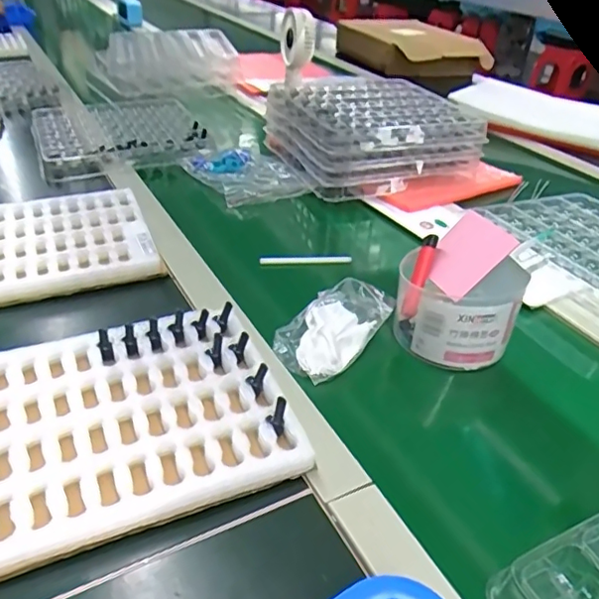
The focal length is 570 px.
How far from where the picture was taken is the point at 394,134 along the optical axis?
29.07 inches

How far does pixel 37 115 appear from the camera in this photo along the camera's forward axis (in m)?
0.89

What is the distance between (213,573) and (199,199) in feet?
2.03

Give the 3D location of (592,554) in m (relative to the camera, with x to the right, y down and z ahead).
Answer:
(0.176, 0.153, 0.340)

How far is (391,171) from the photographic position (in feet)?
2.54

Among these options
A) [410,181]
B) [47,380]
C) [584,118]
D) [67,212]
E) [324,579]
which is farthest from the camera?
[584,118]

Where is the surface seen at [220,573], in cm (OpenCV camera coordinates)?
(-4.8, 16.8, 34.7)

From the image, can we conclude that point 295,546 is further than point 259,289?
No

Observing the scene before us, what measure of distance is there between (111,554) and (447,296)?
12.89 inches

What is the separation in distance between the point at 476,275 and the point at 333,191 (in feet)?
1.02

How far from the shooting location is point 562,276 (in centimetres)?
61.4

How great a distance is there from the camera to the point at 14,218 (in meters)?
0.64

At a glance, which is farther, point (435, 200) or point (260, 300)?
point (260, 300)

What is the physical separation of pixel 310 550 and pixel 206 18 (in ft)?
6.05

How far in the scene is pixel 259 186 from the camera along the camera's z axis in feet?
2.57

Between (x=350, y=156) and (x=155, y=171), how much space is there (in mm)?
303

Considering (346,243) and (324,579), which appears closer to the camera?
(324,579)

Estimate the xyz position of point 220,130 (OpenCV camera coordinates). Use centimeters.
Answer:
(-16.7, -35.7, 119.8)

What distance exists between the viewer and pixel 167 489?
36.6 centimetres

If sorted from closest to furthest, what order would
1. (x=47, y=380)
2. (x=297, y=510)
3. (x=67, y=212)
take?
(x=297, y=510) → (x=47, y=380) → (x=67, y=212)

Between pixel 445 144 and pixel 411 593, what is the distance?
2.079ft

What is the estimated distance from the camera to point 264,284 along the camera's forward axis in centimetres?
87.0

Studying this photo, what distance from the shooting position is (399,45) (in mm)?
1293
